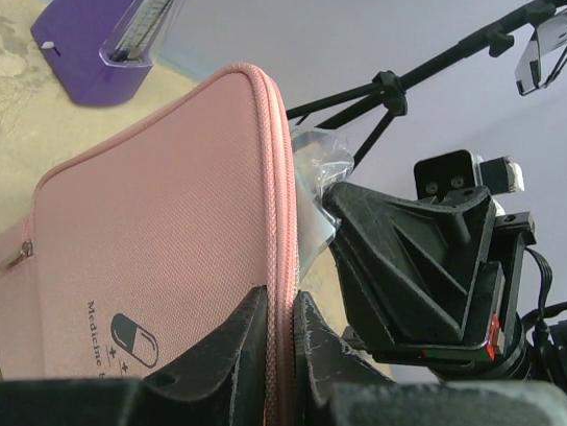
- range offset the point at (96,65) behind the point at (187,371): 38.6 centimetres
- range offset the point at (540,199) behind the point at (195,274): 57.3 centimetres
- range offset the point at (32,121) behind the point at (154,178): 23.6 centimetres
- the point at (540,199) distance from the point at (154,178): 77.0 centimetres
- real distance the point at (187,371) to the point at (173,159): 14.1 centimetres
